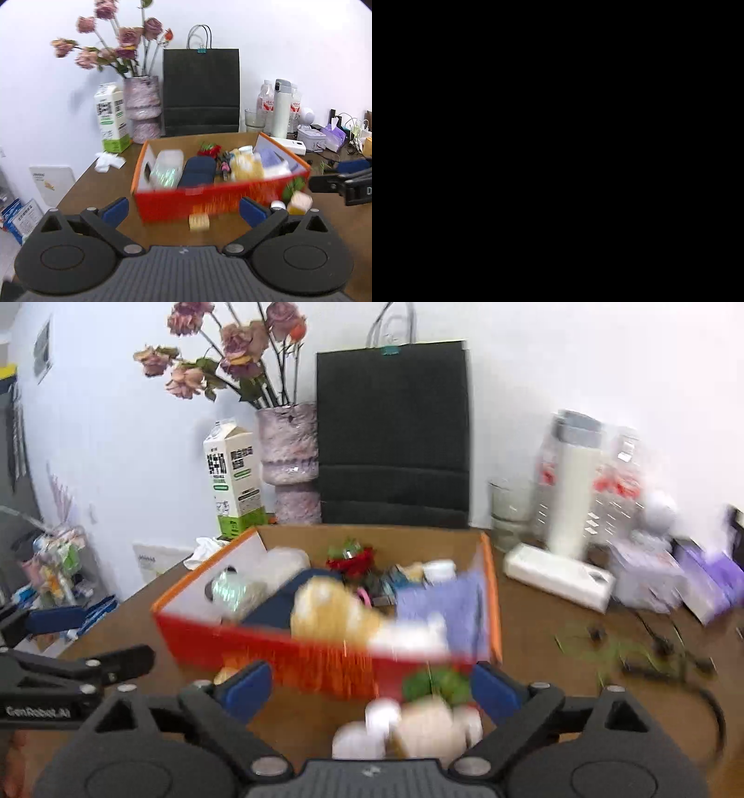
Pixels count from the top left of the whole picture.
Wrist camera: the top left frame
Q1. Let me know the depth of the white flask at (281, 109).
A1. The white flask at (281, 109) sits about 509 mm away.

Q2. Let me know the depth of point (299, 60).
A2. Point (299, 60) sits about 541 mm away.

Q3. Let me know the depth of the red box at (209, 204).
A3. The red box at (209, 204) sits about 267 mm away.

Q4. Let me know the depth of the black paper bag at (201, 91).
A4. The black paper bag at (201, 91) sits about 530 mm away.

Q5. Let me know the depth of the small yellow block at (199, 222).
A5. The small yellow block at (199, 222) sits about 263 mm away.

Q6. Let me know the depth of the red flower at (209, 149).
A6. The red flower at (209, 149) sits about 424 mm away.

